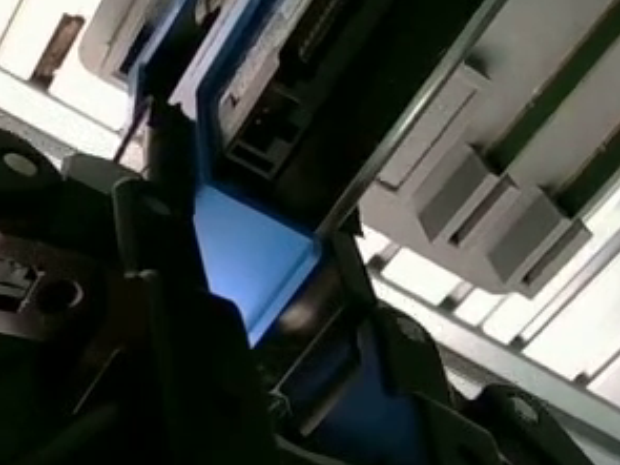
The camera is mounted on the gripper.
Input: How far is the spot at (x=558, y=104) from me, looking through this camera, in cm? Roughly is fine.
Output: 33 cm
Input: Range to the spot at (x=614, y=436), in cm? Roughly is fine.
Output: 43 cm
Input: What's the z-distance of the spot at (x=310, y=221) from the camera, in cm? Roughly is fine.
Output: 13 cm
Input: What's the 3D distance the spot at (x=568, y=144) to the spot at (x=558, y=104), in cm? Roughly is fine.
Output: 2 cm
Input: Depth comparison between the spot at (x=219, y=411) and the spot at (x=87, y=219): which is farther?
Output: the spot at (x=87, y=219)
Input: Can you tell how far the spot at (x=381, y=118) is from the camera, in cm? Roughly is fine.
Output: 13 cm
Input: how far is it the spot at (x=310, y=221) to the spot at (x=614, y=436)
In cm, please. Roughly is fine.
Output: 35 cm
